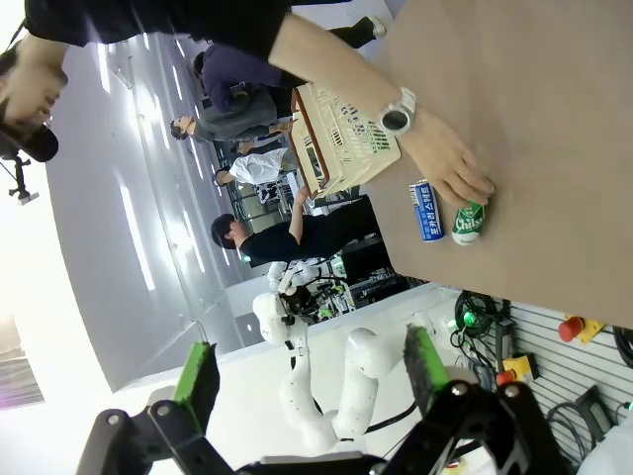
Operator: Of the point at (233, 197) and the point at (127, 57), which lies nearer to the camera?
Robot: The point at (127, 57).
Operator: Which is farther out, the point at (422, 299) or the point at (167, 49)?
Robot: The point at (167, 49).
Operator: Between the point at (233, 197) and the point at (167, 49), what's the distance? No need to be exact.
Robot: About 305 cm.
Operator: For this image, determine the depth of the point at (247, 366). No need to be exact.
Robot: About 193 cm.
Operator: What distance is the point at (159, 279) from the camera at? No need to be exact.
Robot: About 337 cm.
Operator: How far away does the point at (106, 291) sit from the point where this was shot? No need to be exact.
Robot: About 229 cm.
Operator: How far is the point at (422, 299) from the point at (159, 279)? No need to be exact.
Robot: About 258 cm.
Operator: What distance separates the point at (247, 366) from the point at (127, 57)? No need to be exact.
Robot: About 423 cm.
